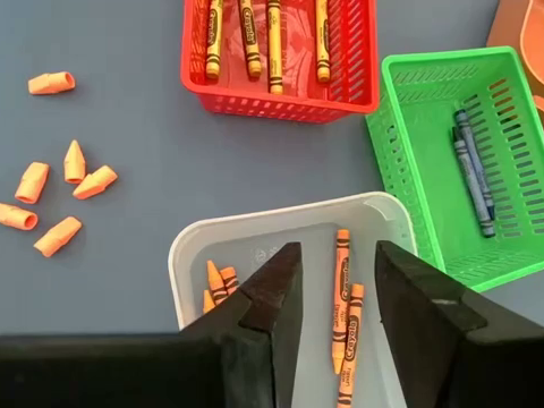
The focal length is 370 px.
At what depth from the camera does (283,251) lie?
9.8cm

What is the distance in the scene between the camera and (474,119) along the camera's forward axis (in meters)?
0.280

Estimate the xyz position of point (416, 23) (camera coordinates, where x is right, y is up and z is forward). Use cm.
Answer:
(12.3, 15.4, 30.3)

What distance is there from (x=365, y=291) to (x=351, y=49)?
165 millimetres

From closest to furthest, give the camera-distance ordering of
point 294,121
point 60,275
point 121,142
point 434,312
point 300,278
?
point 434,312, point 300,278, point 60,275, point 121,142, point 294,121

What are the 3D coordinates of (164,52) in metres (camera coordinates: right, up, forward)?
(-0.072, 0.102, 0.255)

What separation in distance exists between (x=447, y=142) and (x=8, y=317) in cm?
31.3

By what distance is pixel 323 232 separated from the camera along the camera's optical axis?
0.252 meters

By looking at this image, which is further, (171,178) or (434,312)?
(171,178)

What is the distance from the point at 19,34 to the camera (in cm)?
24.0

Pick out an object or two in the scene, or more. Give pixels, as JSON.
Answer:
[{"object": "white bin", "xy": [197, 245]}]

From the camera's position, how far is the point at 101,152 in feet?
0.772

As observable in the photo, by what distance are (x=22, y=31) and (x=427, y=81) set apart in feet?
0.873

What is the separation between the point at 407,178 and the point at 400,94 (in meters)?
0.078

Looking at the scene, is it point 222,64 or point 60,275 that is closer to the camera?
point 60,275

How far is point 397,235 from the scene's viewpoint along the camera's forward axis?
0.671ft

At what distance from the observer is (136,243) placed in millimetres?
229

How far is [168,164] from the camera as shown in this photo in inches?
9.52
